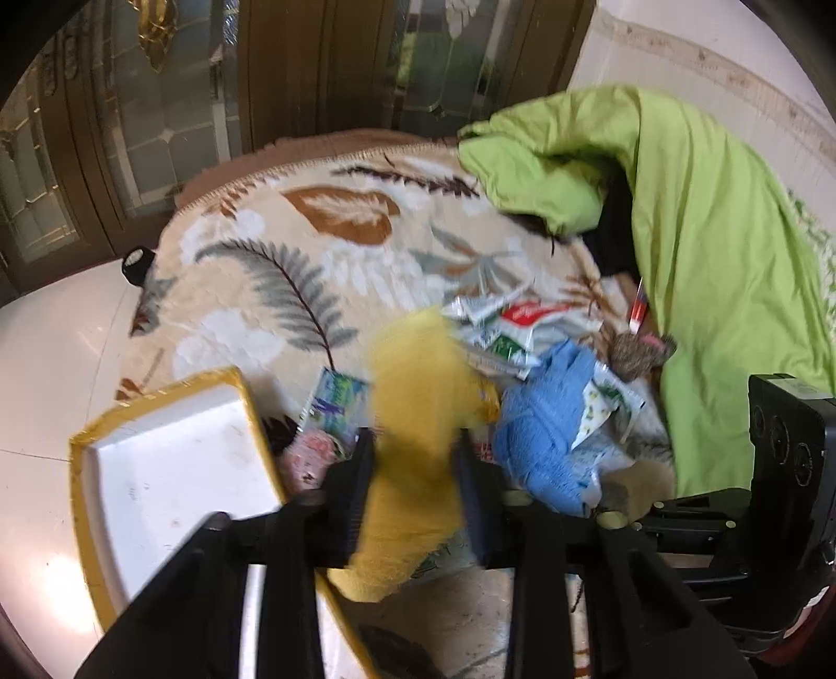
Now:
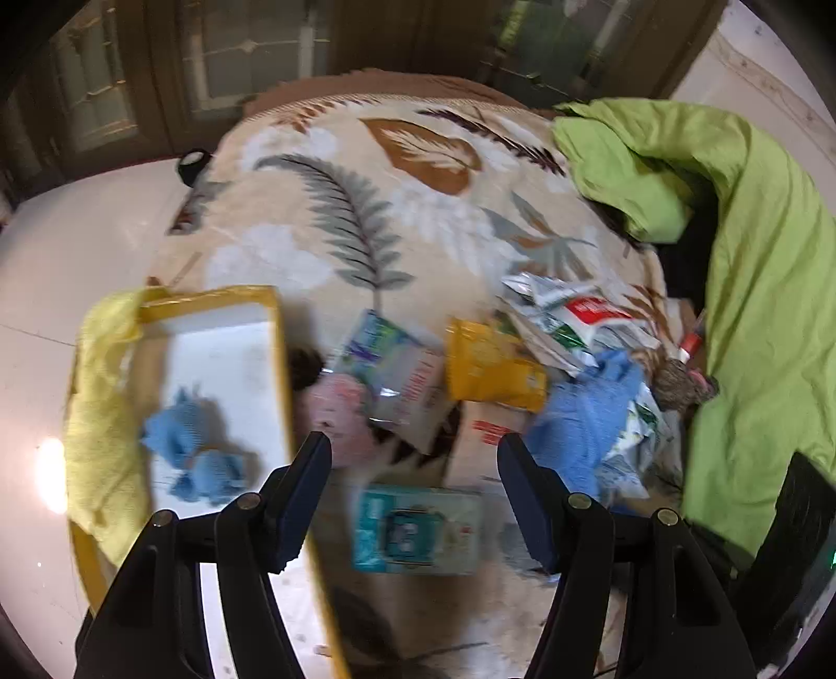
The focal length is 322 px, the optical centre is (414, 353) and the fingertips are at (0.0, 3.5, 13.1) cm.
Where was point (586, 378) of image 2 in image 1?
[535, 376]
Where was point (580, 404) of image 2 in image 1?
[532, 401]
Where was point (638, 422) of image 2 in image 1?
[603, 400]
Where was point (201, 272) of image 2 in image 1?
[168, 367]
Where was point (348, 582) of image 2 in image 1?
[372, 618]
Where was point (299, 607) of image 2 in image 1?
[333, 651]
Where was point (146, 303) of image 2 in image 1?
[126, 402]
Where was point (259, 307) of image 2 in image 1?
[228, 387]
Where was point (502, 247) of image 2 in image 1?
[432, 281]
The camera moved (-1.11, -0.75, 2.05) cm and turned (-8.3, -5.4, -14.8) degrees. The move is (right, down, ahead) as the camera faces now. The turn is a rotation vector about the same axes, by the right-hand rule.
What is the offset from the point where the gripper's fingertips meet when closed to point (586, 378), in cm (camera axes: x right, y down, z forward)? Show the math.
Match in image 1: (535, 376)
Lens distortion: too large to triangulate
Depth: about 20.6 cm
Right of the camera: about 12.2 cm
Down from the camera: about 1.8 cm
From the fingertips = (right, down, depth) - fingertips = (12.2, 1.8, 20.6) - (0.0, 3.5, 13.1) = (12.2, -1.7, 7.5) cm
Would closing now pinch that exact spot? no
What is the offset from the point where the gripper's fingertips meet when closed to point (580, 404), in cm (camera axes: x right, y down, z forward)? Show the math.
Match in image 1: (532, 401)
Lens distortion: too large to triangulate
Depth: about 17.9 cm
Right of the camera: about 10.3 cm
Down from the camera: about 3.2 cm
From the fingertips = (right, down, depth) - fingertips = (10.3, 3.2, 17.9) - (0.0, 3.5, 13.1) = (10.3, -0.3, 4.8) cm
Would closing now pinch that exact spot? no
